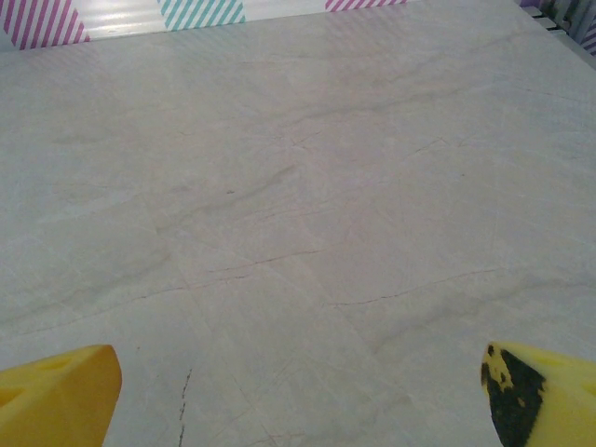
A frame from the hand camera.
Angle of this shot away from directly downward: 40 degrees
